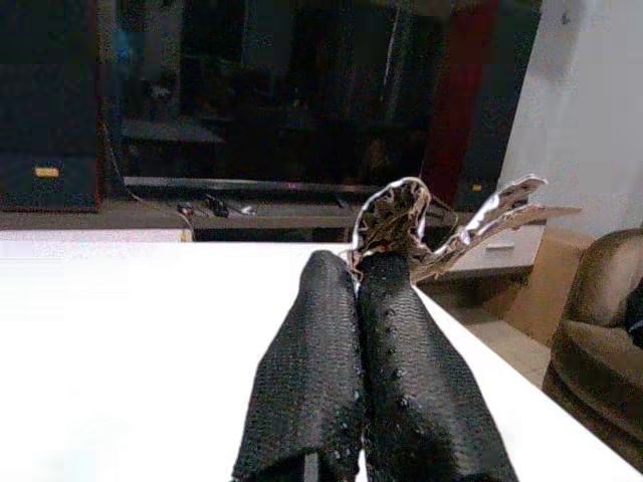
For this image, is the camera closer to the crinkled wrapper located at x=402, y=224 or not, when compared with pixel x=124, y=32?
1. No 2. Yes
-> 2
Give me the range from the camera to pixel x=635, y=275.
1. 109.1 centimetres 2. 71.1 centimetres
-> 1
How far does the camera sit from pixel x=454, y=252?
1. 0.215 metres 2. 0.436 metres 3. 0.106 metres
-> 3
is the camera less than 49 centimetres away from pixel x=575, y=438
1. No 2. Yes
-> 2
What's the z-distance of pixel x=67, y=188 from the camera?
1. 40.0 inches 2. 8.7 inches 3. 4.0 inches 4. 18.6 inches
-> 1
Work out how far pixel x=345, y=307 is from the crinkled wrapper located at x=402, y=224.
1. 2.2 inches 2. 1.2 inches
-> 2
